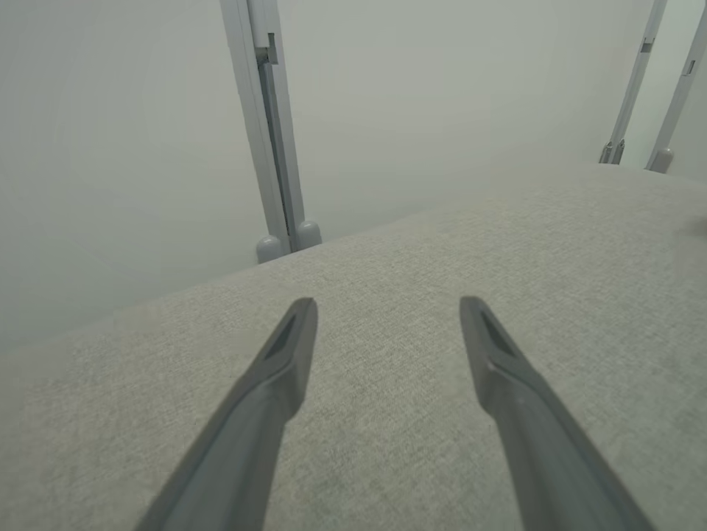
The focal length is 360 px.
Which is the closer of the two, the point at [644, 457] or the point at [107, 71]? The point at [644, 457]
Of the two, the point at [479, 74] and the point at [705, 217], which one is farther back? The point at [479, 74]
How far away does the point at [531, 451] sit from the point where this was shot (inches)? 2.3 in
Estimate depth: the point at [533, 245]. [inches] 11.1 in
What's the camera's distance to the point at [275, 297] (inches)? 9.9 in
